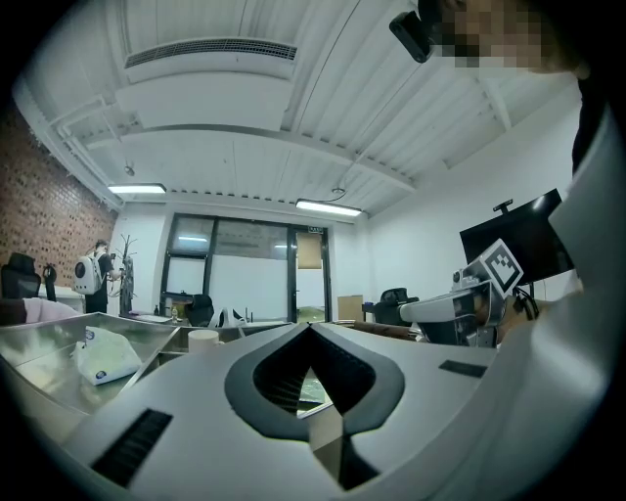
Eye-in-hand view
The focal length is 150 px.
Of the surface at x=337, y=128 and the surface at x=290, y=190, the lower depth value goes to the surface at x=337, y=128.
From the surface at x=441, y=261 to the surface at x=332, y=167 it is 8 feet.
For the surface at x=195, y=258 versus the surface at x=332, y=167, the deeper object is the surface at x=195, y=258.
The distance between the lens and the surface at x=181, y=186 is 7 feet.
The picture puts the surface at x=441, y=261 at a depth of 6 feet.
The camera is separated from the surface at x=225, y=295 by 9 feet.
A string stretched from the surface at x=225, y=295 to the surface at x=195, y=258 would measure 3 feet.
